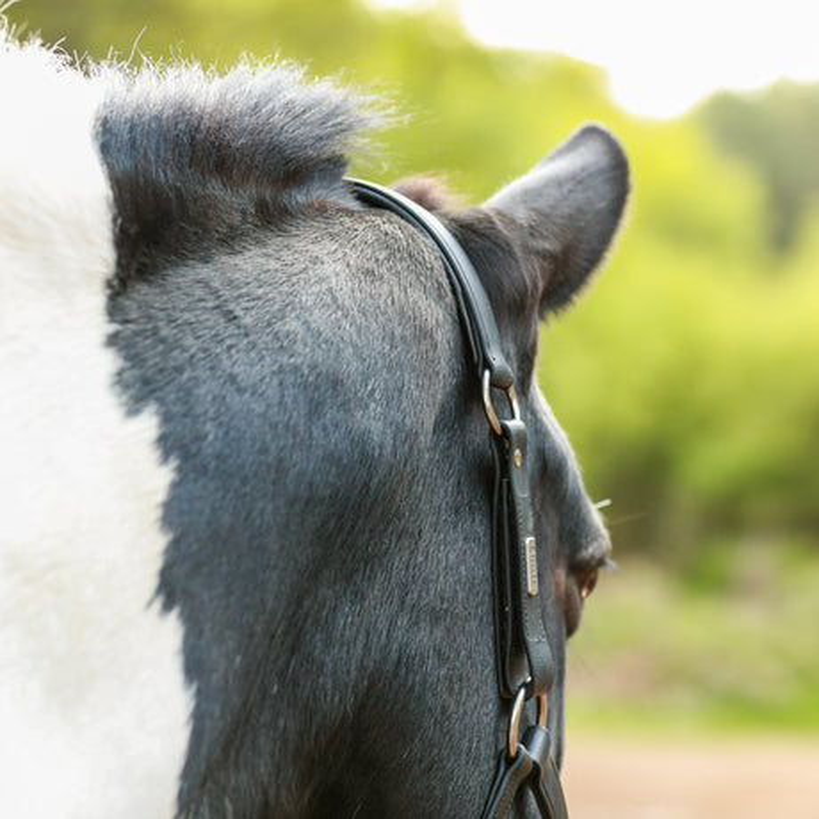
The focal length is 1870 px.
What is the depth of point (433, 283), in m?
1.270
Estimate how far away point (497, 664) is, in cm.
126.6
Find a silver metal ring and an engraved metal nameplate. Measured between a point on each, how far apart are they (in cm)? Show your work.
Silver metal ring: pixel (490, 405), depth: about 125.7 cm
Engraved metal nameplate: pixel (531, 567), depth: about 127.2 cm
Difference in the image plane: about 11.4 cm
Depth difference = 127.2 - 125.7 = 1.5 cm
Straight-line distance = sqrt(difference in the image plane^2 + depth difference^2) = sqrt(11.4^2 + 1.5^2) = 11.5 cm
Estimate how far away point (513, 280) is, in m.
1.333
